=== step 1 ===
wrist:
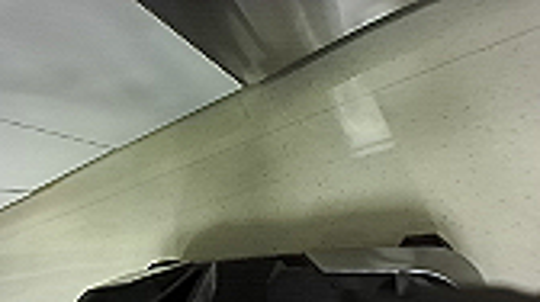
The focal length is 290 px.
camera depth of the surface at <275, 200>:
712 mm
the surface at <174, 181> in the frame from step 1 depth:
870 mm
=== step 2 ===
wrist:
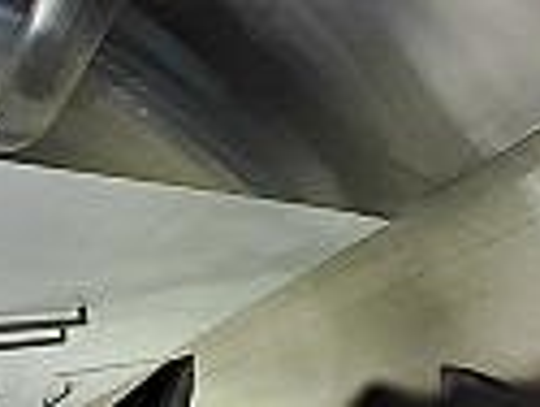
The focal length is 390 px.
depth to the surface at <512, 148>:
724 mm
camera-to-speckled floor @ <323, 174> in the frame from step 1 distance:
673 mm
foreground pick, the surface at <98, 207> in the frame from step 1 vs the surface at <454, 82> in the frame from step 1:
the surface at <454, 82> in the frame from step 1
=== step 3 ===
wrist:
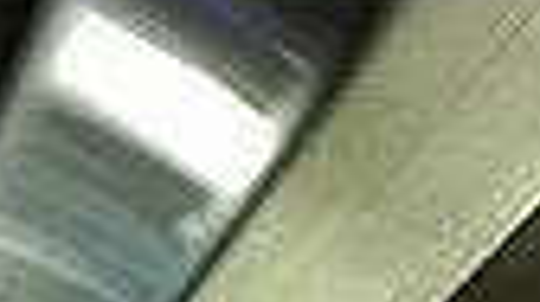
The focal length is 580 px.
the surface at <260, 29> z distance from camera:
228 mm
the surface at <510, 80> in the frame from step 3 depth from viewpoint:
682 mm
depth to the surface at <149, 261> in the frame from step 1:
853 mm
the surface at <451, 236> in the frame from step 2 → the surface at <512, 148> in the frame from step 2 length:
194 mm
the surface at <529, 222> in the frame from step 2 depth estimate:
695 mm
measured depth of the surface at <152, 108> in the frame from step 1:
720 mm
